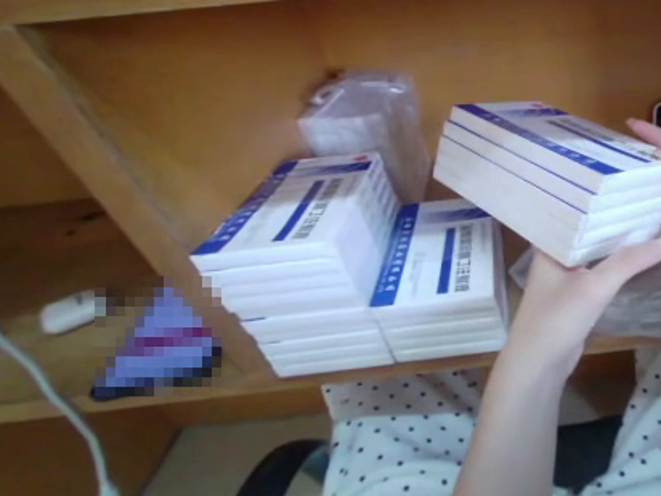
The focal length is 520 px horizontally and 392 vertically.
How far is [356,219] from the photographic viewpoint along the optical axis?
0.364 metres

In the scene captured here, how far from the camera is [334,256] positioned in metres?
0.331

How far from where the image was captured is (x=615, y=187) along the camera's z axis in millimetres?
232

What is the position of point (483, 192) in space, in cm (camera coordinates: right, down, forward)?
(8.8, -4.1, 31.8)

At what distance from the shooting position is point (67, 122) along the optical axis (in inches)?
11.30

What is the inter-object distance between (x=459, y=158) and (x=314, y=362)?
208 mm

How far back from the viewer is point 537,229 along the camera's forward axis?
282 mm

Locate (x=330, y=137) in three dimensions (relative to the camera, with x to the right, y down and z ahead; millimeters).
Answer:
(-5, -130, 494)

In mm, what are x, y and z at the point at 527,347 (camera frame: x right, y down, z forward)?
(94, 67, 267)

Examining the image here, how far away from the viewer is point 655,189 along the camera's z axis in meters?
0.250

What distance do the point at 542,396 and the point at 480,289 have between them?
0.316 feet

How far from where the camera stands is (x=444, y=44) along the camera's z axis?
0.538 meters

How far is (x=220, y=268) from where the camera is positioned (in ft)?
1.146

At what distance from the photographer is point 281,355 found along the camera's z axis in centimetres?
41.9
